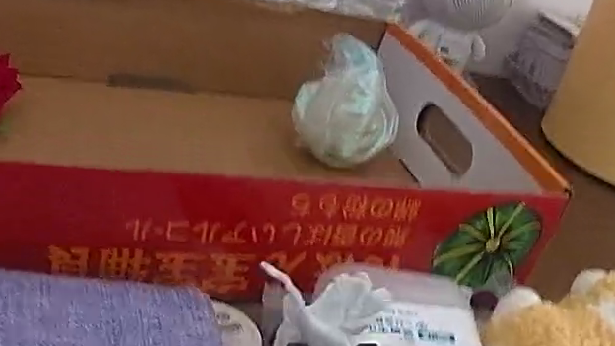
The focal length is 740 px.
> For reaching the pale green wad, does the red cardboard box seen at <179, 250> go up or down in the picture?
Up.
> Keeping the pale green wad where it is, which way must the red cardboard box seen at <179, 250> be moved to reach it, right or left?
Right.
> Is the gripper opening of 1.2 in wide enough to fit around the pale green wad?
No.
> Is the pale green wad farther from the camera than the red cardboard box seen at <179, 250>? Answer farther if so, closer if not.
Farther.
